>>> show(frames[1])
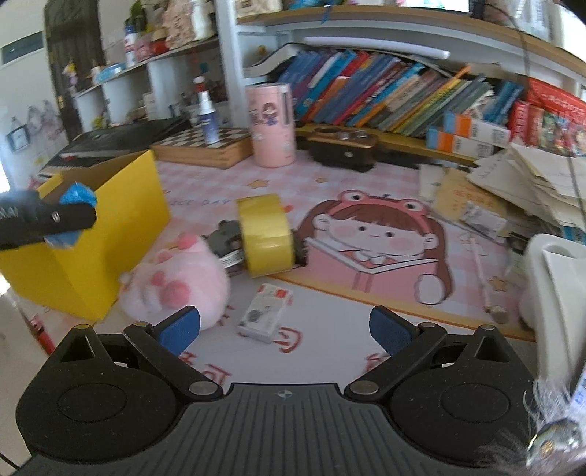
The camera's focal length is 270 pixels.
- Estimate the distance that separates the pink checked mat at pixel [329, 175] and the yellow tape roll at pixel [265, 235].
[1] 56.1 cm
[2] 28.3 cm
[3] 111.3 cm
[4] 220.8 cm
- 2
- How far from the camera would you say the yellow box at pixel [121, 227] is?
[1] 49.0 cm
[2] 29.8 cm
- 2
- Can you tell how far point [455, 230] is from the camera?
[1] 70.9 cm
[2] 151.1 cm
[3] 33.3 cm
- 3
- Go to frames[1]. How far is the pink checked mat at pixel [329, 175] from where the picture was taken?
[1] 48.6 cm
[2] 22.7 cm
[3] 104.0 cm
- 1
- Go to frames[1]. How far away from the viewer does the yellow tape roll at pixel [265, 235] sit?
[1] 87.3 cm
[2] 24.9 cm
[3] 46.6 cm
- 2
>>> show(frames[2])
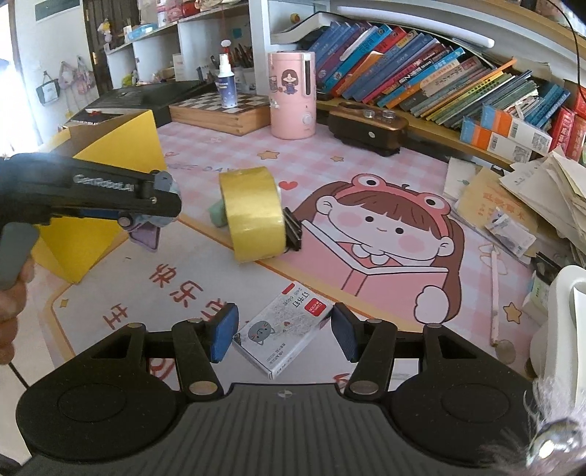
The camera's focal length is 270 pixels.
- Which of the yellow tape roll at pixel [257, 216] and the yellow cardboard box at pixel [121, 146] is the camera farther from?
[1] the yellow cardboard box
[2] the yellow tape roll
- 1
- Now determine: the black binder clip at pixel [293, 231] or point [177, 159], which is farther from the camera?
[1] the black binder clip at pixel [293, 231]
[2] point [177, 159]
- 2
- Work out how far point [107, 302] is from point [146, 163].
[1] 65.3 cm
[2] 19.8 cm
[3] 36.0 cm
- 2
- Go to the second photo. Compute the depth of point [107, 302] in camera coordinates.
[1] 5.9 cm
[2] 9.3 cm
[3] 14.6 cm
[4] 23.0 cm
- 4
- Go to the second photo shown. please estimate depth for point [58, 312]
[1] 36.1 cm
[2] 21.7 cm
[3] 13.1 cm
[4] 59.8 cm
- 2
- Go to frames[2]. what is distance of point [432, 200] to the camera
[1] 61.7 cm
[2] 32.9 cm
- 2
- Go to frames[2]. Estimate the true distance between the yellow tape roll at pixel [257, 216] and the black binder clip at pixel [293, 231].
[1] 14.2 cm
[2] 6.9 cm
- 2
